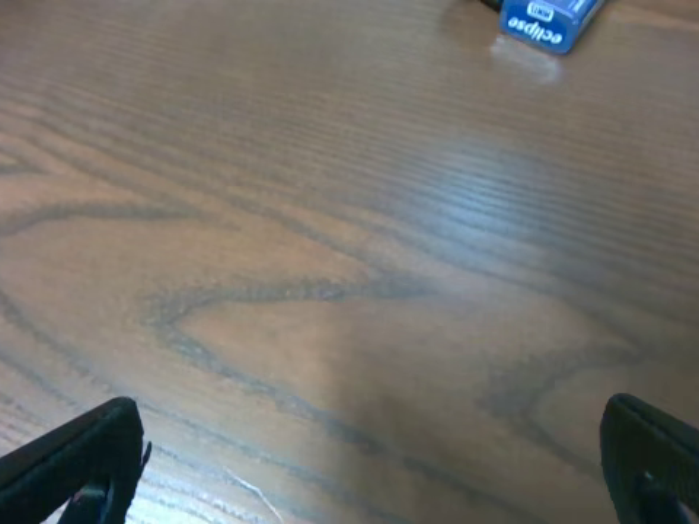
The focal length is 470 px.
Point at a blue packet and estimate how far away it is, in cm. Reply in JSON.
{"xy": [545, 22], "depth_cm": 23.3}
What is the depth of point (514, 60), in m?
0.24
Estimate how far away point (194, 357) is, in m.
0.18
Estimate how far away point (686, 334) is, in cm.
17.9
